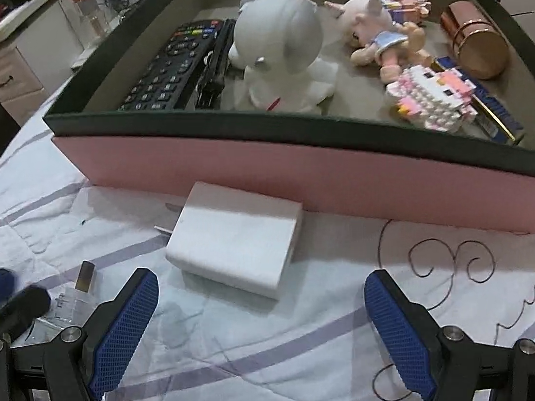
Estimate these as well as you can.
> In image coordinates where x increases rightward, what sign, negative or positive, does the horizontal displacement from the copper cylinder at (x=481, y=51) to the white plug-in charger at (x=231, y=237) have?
negative
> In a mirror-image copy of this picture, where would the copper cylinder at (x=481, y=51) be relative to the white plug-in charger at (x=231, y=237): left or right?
left
